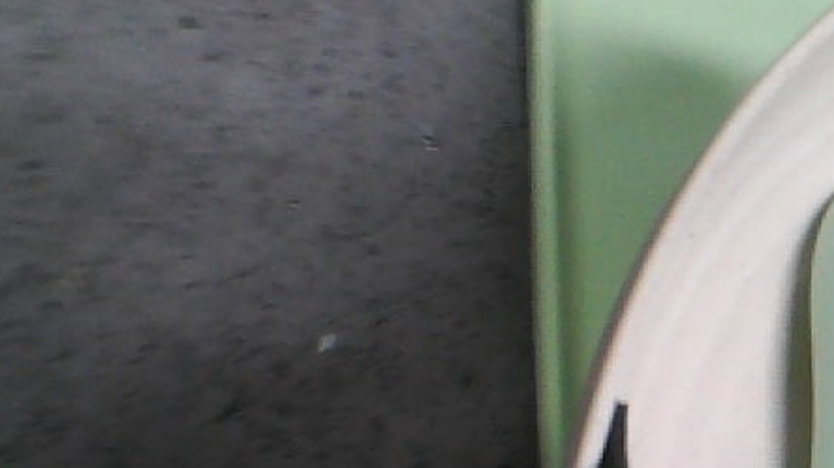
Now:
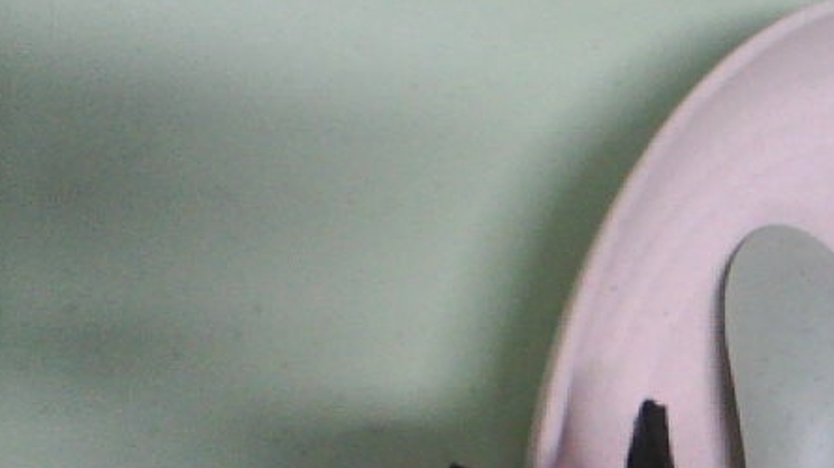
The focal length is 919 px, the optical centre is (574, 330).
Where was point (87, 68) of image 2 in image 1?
[575, 85]
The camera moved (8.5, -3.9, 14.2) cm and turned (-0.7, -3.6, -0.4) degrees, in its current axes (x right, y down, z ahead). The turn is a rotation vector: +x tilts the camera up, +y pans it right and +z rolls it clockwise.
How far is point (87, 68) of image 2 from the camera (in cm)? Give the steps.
Same point in image 1: (575, 85)
Lens distortion: small
With the camera's turn undone = (575, 85) rotated by (0.7, 3.6, 0.4) degrees = (635, 73)
Parallax in x = 635 − 87 = 548 px
Pixels from centre = 635 − 574 = 61 px
Depth = (focal length × move right − pixels from centre × move ahead) ÷ parallax = (919 × 8.5 − 61 × 14.2) ÷ 548 = (7811.5 − 866.2) ÷ 548 = 6945.3 ÷ 548 = 12.7 cm
